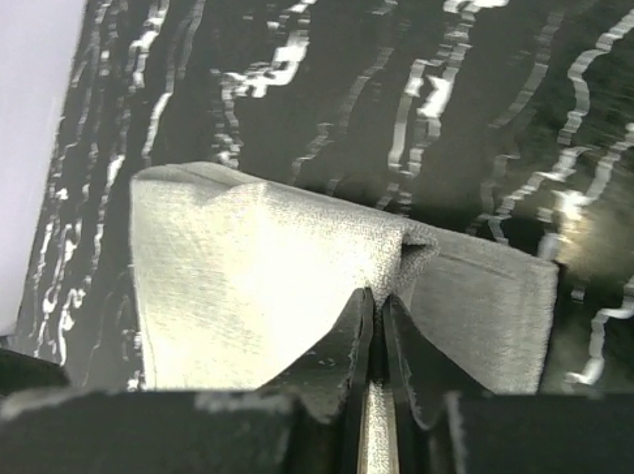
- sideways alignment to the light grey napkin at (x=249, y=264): left: 6 centimetres
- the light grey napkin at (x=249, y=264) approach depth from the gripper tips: 7 centimetres
